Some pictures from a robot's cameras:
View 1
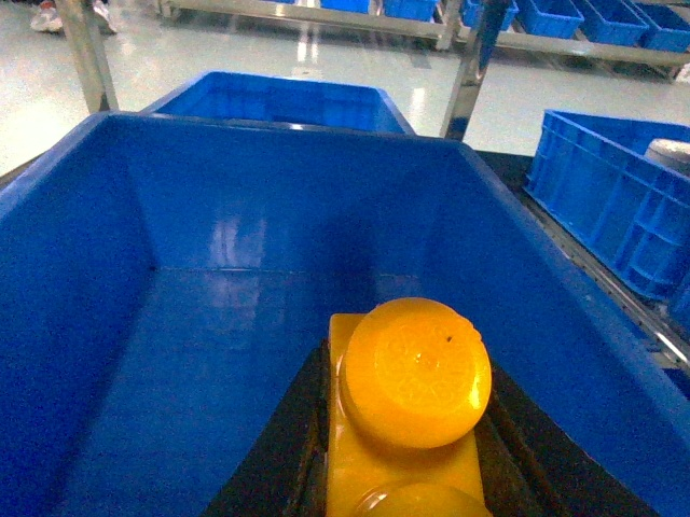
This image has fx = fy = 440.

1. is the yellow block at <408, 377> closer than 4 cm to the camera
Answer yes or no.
No.
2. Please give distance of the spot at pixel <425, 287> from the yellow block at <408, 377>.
42.9 cm.
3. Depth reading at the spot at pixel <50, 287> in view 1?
28.8 cm.
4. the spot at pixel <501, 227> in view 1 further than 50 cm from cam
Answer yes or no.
No.
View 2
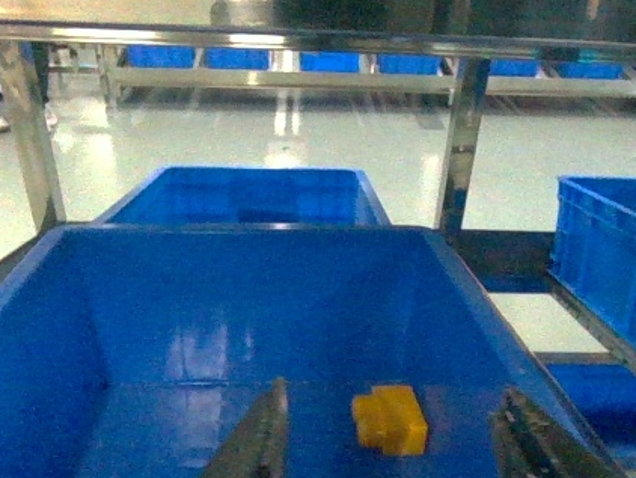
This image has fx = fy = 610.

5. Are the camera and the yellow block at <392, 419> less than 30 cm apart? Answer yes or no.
No.
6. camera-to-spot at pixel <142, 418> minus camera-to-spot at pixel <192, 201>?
-45.6 cm.
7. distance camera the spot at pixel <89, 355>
57.0 cm.
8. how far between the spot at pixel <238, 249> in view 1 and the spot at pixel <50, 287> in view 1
20.8 cm.
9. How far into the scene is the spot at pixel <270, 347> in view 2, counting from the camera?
61.0 cm.
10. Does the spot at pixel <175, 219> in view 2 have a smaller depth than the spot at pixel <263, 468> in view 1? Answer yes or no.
No.
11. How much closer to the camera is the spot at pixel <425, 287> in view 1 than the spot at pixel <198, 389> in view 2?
11.4 cm.
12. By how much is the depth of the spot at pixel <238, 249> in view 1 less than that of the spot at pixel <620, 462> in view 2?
12.9 cm.
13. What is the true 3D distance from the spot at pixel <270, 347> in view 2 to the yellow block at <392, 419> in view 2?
15.1 cm.
